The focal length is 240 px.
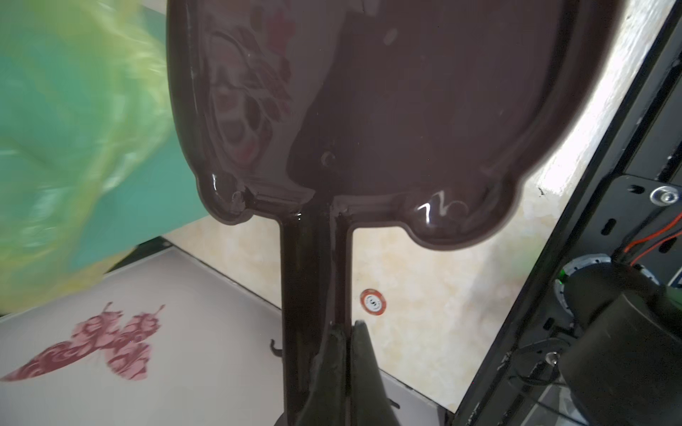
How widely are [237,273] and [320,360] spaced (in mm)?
462

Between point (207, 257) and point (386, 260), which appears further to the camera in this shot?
point (207, 257)

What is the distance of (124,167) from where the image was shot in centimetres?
16.2

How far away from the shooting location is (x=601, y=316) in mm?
142

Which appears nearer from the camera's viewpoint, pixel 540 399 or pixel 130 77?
pixel 130 77

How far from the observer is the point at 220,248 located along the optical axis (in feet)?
1.57

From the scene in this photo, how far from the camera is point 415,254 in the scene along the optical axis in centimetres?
31.1

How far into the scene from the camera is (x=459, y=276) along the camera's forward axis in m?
0.29

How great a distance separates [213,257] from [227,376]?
207mm

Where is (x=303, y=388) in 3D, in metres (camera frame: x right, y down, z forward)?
(-0.017, 0.070, 0.097)

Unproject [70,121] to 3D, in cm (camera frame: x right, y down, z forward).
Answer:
(-15.4, -4.3, 13.3)

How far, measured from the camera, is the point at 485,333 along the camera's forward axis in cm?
29.9

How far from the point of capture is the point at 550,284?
0.26 meters

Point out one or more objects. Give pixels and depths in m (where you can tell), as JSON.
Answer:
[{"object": "yellow-green liner", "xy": [74, 129], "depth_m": 0.135}, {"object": "dark brown dustpan", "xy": [387, 110]}, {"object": "red-and-white disc", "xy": [373, 302], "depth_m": 0.356}]

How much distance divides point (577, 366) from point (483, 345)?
0.18 meters

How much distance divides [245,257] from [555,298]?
1.517 feet

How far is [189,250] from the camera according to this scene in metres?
0.53
